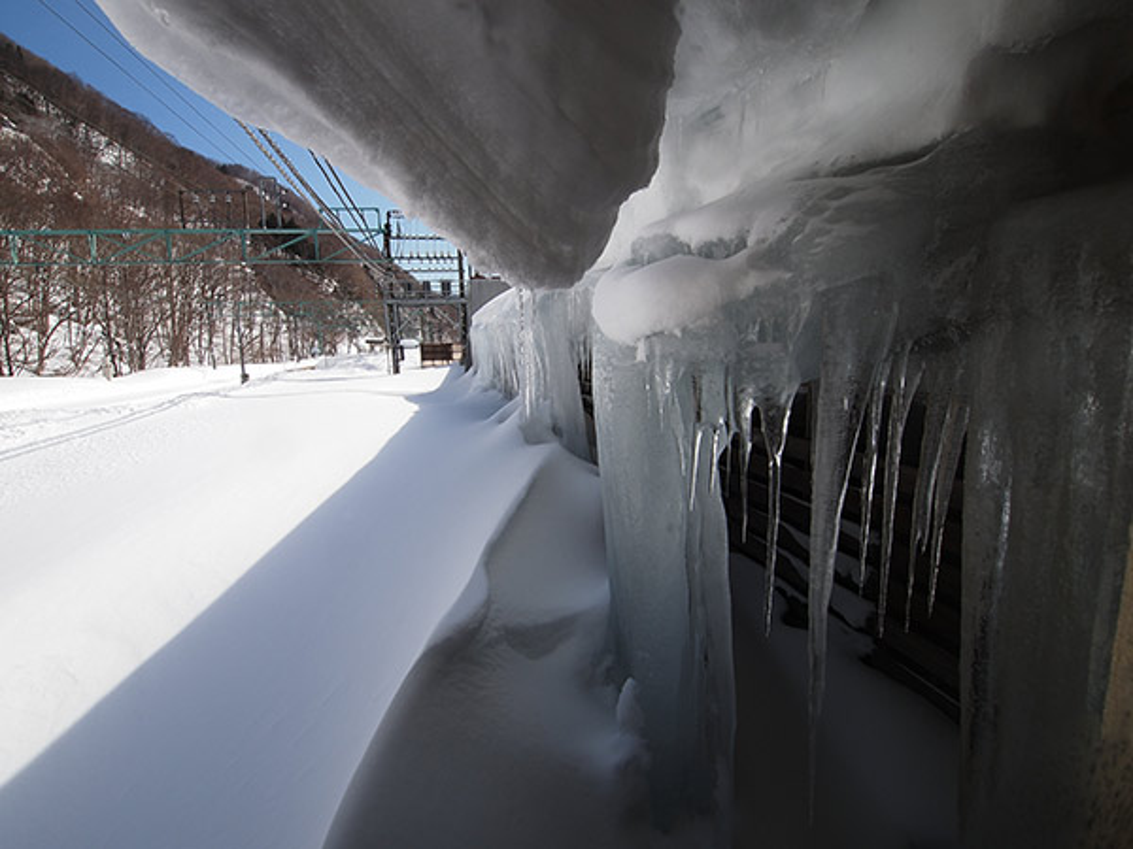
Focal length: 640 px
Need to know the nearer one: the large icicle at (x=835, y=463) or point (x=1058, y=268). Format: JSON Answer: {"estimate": "point (x=1058, y=268)"}
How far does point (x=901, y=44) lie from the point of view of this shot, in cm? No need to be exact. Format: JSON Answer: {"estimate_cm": 113}
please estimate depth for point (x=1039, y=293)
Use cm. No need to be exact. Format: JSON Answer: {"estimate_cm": 107}
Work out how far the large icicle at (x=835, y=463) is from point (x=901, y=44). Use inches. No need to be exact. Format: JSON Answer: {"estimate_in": 31}
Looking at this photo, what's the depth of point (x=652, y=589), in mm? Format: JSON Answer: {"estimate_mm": 1810}
